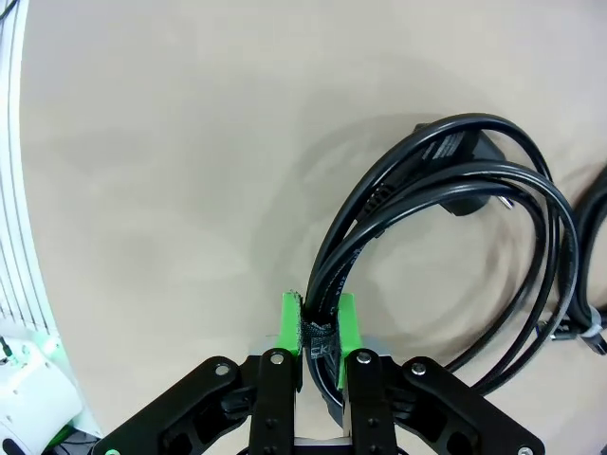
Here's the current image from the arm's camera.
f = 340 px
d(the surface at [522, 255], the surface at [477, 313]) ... 4 cm
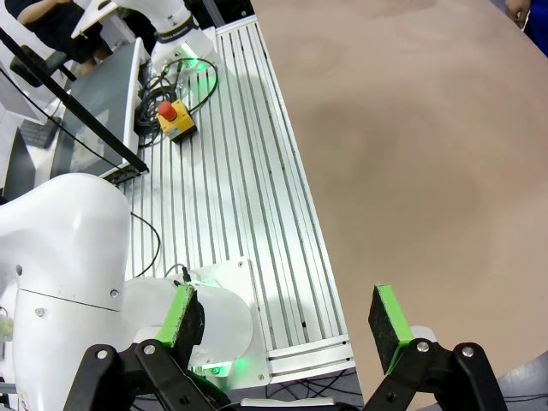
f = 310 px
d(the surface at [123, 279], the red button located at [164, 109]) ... 52 cm
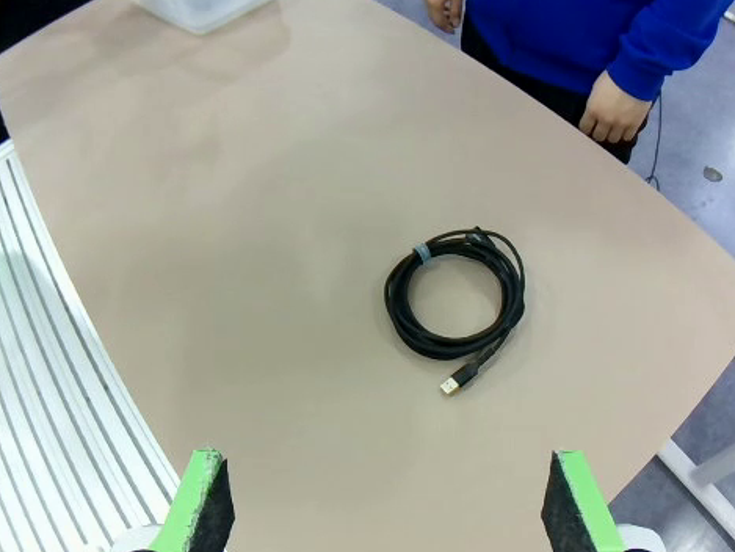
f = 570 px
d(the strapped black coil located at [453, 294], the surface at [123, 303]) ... 34 cm
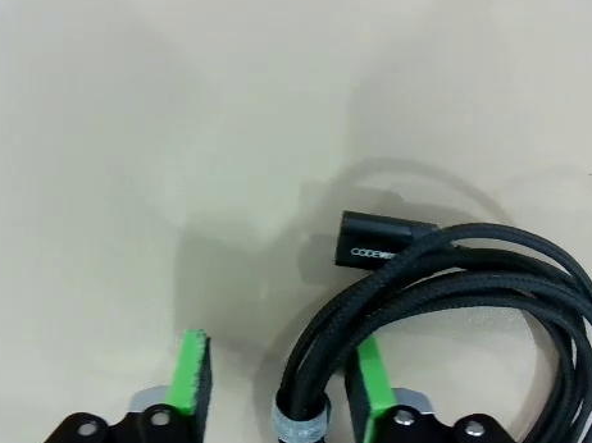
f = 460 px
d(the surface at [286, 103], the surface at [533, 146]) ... 8 cm
